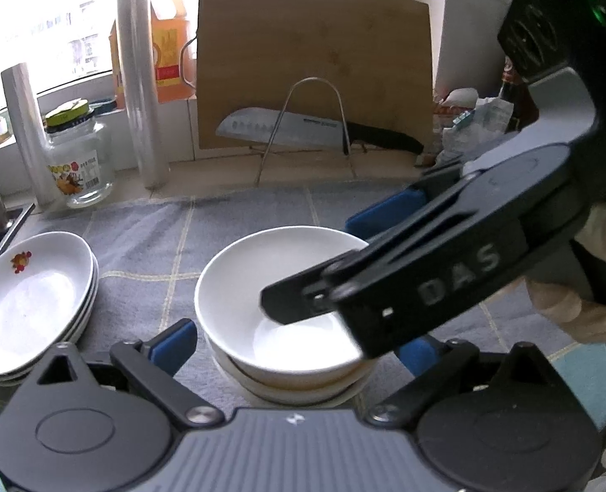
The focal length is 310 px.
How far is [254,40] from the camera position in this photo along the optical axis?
35.9 cm

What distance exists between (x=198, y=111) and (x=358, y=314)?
397 millimetres

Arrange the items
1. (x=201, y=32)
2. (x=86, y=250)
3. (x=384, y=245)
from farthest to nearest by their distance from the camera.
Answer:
(x=201, y=32), (x=86, y=250), (x=384, y=245)

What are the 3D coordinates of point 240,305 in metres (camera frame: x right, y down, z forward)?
(-0.038, 0.036, 0.186)

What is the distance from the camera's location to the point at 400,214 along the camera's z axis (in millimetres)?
189

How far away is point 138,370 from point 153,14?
0.510 metres

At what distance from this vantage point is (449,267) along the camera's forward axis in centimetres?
6.8

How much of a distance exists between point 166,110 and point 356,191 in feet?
1.079

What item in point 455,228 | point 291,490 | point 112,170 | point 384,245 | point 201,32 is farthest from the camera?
point 112,170

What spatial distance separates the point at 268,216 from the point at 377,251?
294 millimetres

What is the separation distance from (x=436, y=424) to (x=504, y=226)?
0.047m

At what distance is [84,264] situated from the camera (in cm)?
25.2

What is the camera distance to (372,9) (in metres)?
0.364

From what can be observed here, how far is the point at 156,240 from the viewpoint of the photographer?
1.093 feet

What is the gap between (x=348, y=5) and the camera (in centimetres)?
35.7

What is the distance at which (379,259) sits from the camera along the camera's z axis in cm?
8.7

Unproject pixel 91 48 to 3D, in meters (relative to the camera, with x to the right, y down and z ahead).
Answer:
(-0.432, -0.409, 0.436)

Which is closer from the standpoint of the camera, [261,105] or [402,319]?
[402,319]

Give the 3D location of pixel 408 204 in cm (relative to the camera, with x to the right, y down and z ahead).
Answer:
(6.5, -2.6, 18.4)

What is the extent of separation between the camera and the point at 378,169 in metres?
0.490

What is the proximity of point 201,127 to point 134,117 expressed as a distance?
0.329ft

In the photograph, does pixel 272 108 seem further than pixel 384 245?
Yes

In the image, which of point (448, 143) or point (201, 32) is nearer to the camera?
point (201, 32)
